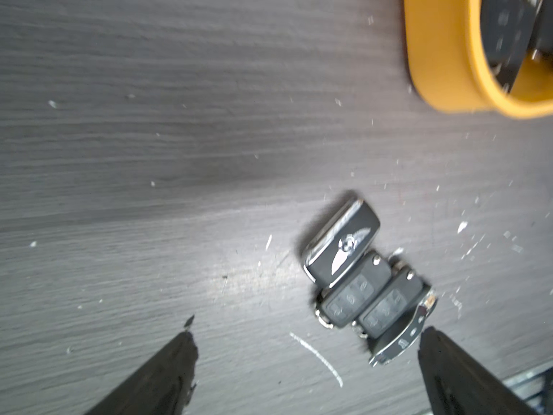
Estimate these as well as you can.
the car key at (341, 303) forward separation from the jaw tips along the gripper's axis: 7.1 cm
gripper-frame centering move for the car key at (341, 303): right: 2.8 cm; down: 5.4 cm
